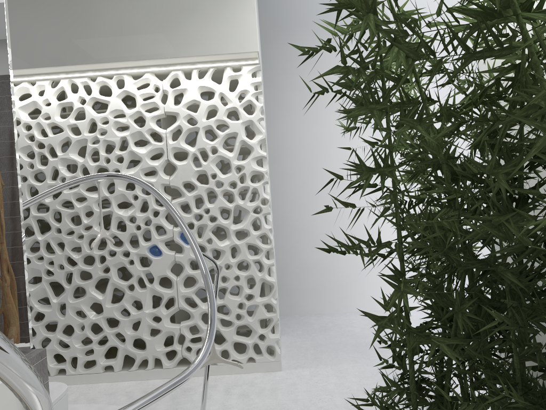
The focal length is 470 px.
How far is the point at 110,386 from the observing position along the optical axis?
4.71 meters

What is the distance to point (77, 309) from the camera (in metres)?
4.84

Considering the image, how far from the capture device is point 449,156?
2.20 metres

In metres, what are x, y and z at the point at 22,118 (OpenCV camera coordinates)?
(-2.54, -0.87, 4.80)

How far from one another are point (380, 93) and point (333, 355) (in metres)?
3.90

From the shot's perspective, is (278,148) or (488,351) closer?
(488,351)

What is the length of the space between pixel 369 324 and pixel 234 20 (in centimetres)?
414

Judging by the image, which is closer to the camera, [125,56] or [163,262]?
[125,56]

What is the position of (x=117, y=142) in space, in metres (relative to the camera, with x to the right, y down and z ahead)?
(-1.58, -0.63, 4.79)

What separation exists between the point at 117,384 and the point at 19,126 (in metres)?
2.78

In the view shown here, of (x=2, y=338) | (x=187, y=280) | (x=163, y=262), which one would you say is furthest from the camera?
(x=187, y=280)

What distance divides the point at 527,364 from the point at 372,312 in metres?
3.79

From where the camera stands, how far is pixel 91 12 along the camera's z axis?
4.38 metres

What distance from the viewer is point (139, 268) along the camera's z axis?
481cm

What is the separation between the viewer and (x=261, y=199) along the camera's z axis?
4.81 m

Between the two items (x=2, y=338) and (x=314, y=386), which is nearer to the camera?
(x=2, y=338)

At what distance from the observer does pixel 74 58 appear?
173 inches

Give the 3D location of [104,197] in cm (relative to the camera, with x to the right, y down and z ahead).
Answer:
(-171, -8, 482)

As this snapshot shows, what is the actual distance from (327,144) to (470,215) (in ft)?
17.2

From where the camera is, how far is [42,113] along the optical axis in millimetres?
4796

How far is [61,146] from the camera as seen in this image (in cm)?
485

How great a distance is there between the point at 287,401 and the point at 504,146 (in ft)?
9.56

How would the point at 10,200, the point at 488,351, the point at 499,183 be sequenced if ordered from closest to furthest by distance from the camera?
1. the point at 499,183
2. the point at 488,351
3. the point at 10,200
